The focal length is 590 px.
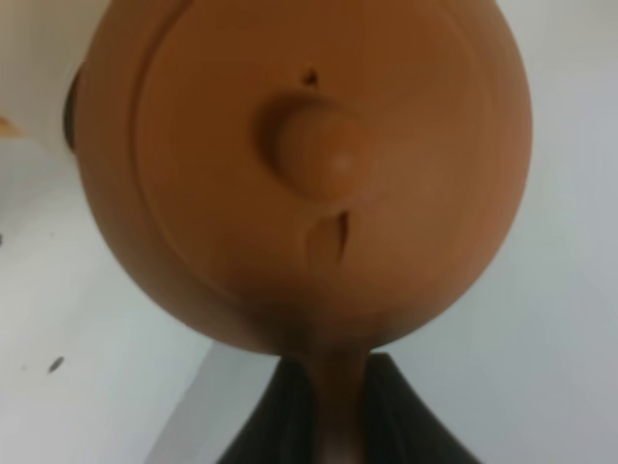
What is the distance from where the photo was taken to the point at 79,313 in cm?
29.0

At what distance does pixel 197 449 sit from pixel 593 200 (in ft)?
1.311

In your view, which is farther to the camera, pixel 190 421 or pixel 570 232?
pixel 190 421

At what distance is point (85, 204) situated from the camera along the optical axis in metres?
0.244

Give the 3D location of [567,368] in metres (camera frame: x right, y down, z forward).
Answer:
(0.189, 0.100, 0.438)

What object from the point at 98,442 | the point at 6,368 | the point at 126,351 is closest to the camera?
the point at 6,368

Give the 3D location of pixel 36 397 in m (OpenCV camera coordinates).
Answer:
(-0.140, 0.084, 0.303)

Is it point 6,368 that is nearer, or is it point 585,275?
point 6,368

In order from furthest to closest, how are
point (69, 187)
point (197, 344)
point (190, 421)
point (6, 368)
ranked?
1. point (190, 421)
2. point (197, 344)
3. point (6, 368)
4. point (69, 187)

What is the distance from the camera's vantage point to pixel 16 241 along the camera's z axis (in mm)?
224

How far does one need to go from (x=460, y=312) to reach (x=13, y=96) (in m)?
0.374

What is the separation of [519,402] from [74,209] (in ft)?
1.193

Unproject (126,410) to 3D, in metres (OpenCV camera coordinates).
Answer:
(-0.130, 0.124, 0.416)

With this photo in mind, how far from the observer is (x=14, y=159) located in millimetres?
199

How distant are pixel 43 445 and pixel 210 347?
17.2 centimetres

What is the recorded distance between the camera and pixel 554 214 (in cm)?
41.8

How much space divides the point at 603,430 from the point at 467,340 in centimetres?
11.4

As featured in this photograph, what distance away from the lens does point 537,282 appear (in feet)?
1.416

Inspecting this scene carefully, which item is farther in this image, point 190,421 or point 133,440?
point 190,421

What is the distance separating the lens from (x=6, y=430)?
29.6cm

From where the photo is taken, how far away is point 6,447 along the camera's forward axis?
12.05 inches

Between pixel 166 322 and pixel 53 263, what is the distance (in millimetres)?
144

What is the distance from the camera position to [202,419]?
54.2 cm
